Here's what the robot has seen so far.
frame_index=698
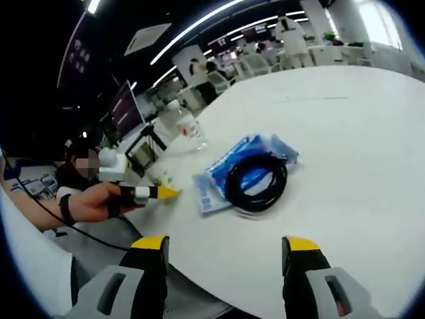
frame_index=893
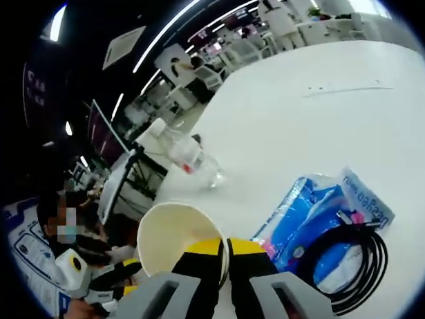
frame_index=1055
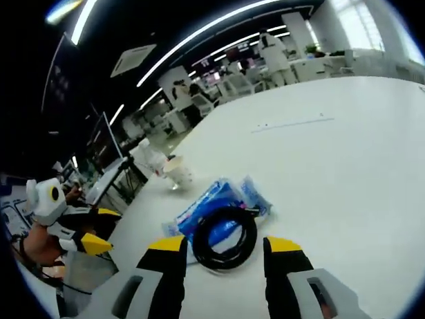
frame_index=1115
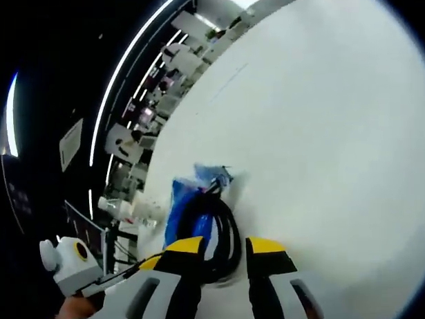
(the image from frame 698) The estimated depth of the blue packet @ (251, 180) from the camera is 257 mm.
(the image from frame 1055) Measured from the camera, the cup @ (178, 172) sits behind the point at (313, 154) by 96 mm.
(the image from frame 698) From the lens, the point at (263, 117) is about 437 mm away.
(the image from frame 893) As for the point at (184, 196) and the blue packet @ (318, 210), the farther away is the point at (184, 196).
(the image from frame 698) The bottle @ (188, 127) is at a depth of 432 mm.
